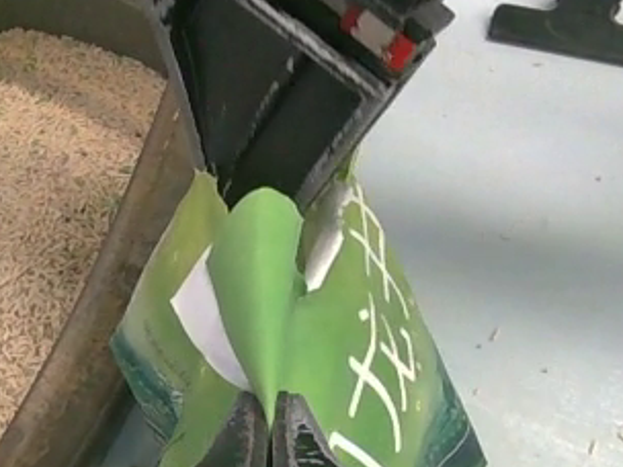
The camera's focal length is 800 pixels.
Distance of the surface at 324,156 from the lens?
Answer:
~221 mm
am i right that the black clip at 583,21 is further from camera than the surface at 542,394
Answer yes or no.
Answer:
Yes
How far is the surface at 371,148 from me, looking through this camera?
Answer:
~479 mm
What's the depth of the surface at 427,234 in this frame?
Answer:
~453 mm
